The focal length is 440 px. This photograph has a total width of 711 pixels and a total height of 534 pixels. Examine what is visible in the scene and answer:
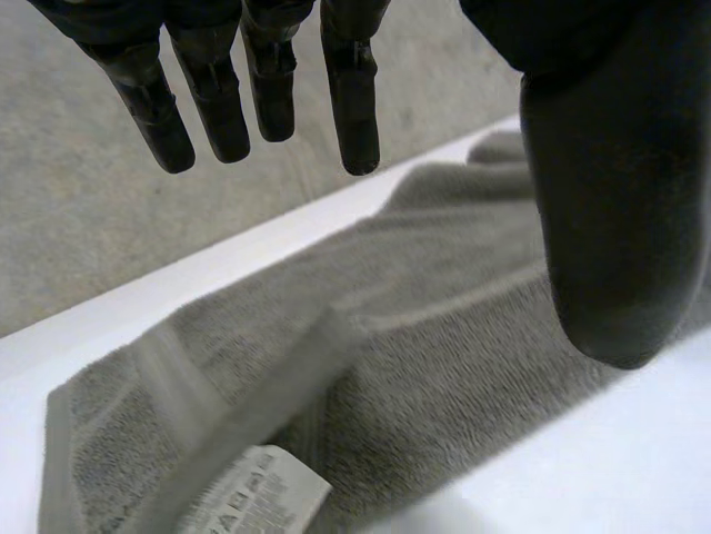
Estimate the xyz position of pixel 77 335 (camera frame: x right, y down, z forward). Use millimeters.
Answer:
(-315, 73, 488)

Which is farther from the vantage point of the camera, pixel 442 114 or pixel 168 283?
pixel 442 114

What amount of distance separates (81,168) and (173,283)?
18.5 cm

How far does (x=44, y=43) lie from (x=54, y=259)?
0.839ft

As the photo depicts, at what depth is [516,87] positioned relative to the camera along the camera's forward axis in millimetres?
852

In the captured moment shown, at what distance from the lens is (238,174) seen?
63.9 centimetres

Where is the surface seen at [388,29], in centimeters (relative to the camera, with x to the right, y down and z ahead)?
(5.1, -38.6, 69.3)

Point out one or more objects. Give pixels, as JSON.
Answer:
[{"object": "towel", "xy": [422, 324]}]

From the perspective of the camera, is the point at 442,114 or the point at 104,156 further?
the point at 442,114

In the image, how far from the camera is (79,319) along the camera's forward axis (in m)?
0.528

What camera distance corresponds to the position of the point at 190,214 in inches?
24.44

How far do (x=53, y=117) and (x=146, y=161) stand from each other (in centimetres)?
10.9

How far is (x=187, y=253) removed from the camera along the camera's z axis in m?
0.630

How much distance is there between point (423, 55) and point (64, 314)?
0.672 metres

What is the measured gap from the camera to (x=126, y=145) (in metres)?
0.563

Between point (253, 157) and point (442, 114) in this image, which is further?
point (442, 114)

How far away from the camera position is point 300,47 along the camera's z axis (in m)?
0.637

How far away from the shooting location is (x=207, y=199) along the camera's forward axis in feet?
2.057
